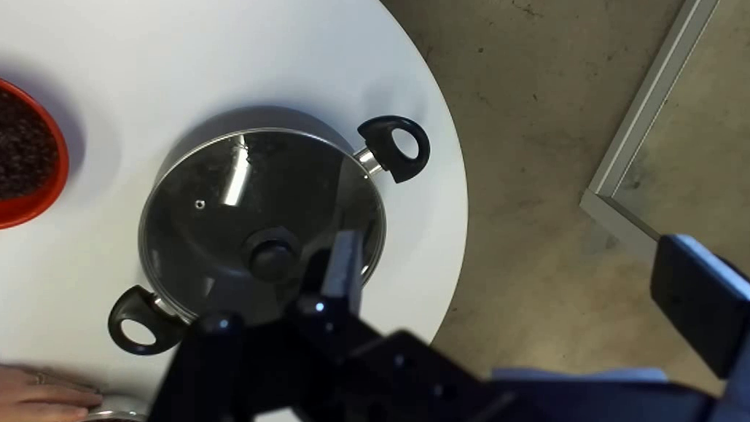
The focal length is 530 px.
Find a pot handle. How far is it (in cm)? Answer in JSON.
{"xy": [377, 129], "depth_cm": 53.4}
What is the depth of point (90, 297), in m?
0.643
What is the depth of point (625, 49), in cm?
160.8
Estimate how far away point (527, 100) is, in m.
1.599
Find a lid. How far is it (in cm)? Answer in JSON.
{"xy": [254, 202], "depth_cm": 52.3}
